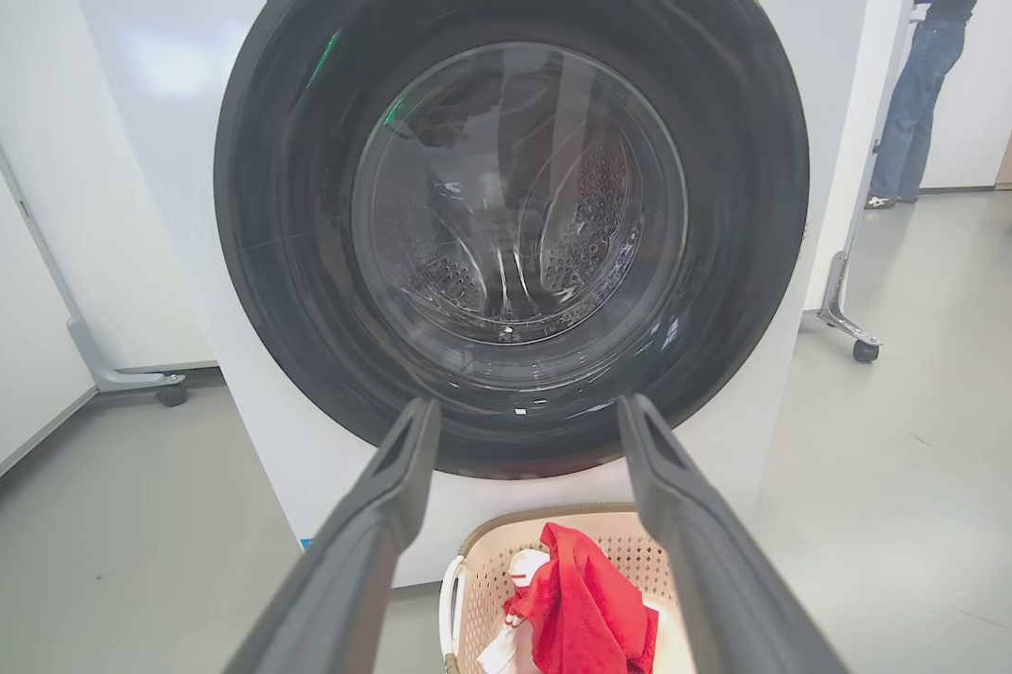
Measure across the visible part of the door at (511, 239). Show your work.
Actual size ≈ 43.2 cm
Edge pixels: (221, 239), (791, 239)
Size in the image = 791 − 221 = 570 px
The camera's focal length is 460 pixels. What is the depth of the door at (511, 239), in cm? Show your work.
Depth = focal length × actual size ÷ size in the image = 460 × 43.2 ÷ 570 = 34.9 cm
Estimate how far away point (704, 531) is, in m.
0.07
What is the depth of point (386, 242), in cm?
39.1
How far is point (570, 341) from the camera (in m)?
0.46
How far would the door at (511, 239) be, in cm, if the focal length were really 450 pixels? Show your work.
Depth = focal length × actual size ÷ size in the image = 450 × 43.2 ÷ 570 = 34.1 cm
